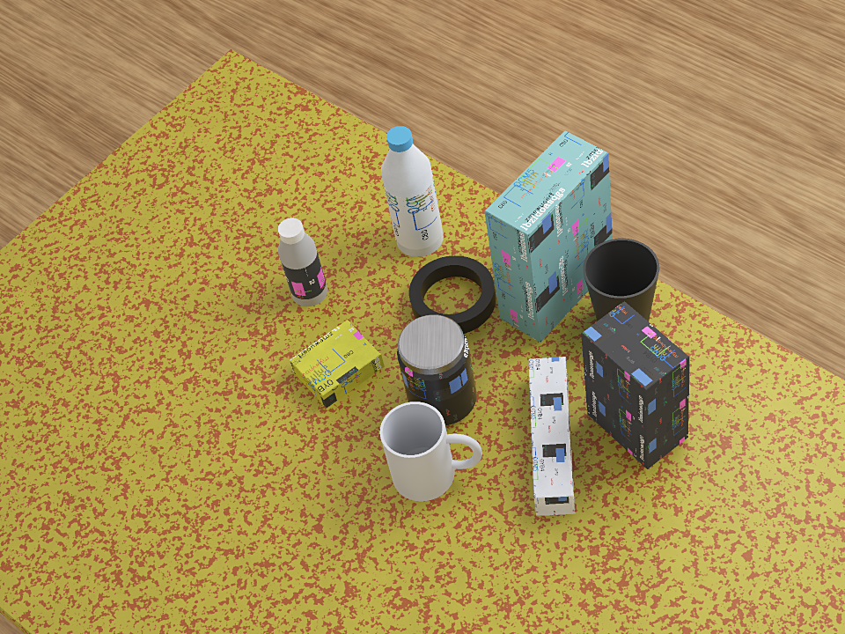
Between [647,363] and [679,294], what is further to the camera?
[679,294]

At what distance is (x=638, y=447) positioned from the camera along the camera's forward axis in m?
1.737

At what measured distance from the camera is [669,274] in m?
2.791

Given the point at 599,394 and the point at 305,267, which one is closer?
the point at 599,394

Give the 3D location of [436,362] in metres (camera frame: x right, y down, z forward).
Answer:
(0.015, 0.050, 1.731)

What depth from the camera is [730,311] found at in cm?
272.6

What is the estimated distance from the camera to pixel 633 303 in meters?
1.788

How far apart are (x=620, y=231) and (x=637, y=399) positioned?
4.064 feet

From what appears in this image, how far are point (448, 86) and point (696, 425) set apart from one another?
150.5 centimetres

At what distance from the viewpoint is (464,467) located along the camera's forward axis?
1.758 metres

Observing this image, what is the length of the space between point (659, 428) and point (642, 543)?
12.7 cm

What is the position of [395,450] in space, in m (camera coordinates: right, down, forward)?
(-0.031, 0.153, 1.780)

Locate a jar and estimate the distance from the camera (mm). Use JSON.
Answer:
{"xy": [437, 366], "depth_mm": 1729}

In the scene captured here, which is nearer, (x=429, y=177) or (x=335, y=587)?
(x=335, y=587)

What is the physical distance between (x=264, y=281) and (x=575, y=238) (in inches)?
16.62

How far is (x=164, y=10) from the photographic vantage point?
3389 millimetres

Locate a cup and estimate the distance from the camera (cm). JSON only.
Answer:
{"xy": [621, 276], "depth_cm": 186.7}

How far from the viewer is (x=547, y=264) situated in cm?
178.6

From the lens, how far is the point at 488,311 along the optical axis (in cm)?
189.8
